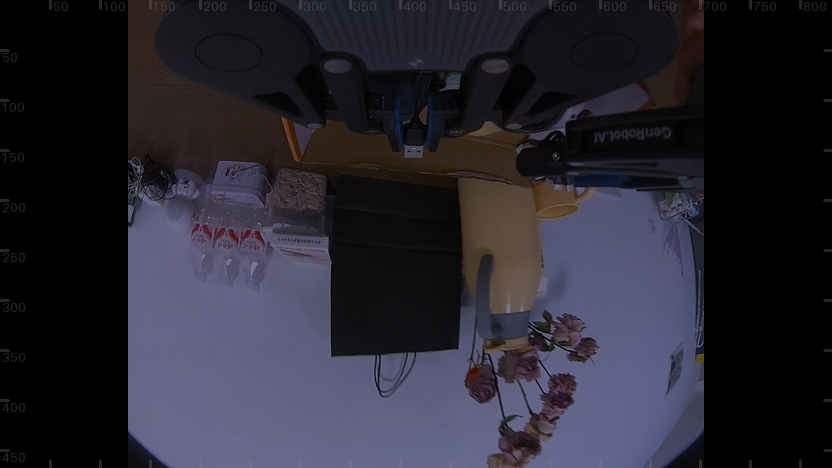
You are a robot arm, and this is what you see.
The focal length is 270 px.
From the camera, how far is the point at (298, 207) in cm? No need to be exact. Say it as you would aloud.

Forty-three centimetres

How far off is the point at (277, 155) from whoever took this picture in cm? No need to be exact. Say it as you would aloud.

Forty centimetres

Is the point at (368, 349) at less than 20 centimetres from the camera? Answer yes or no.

No

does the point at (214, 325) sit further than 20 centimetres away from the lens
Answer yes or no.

Yes

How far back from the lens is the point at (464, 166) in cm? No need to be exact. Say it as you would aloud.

Thirty-four centimetres

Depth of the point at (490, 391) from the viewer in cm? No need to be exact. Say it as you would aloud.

Thirty-seven centimetres

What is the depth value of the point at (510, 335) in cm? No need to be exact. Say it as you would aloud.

Thirty-seven centimetres

